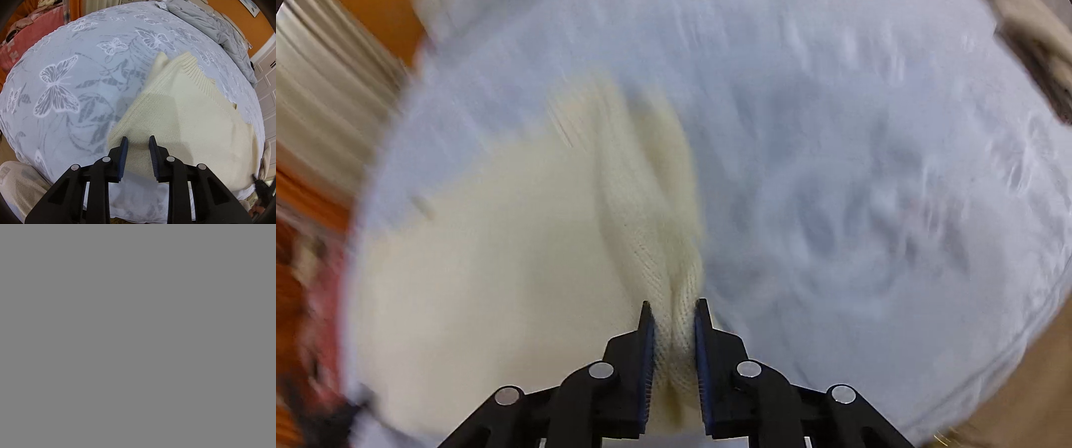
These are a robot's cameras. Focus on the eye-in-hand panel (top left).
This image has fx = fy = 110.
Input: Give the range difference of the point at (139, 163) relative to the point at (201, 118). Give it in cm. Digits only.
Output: -5.7
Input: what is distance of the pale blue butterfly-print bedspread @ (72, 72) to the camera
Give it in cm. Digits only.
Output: 15.9
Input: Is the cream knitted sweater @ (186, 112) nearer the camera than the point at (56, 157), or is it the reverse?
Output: point at (56, 157)
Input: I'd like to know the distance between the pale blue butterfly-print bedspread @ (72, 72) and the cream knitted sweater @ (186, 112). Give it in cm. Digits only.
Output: 22.6
